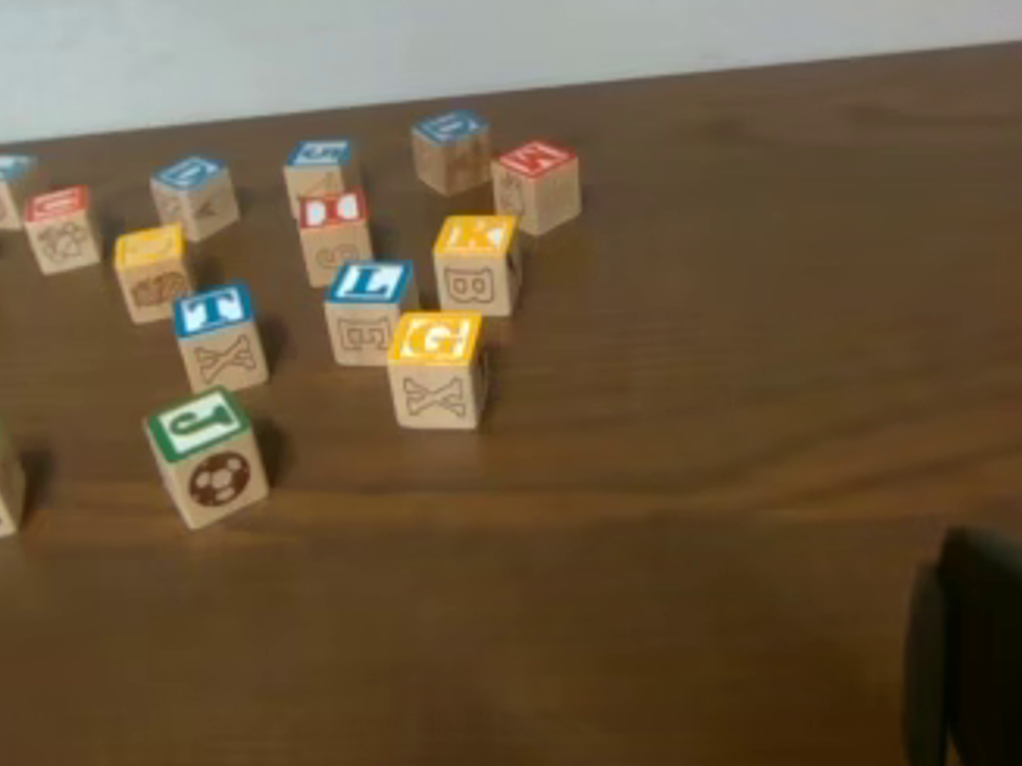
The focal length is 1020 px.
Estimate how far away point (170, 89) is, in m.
0.629
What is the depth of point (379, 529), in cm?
32.4
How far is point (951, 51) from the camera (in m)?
0.569
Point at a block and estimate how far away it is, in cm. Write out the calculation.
Pixel: (201, 433)
Endpoints: (185, 401), (232, 513)
Size in pixels = √((232 - 185)² + (513 - 401)²) = 121 px
Physical size ≈ 4.1 cm
Distance from the camera = focal length × physical size / size in pixels = 1020 × 4.1 / 121 = 34.6 cm
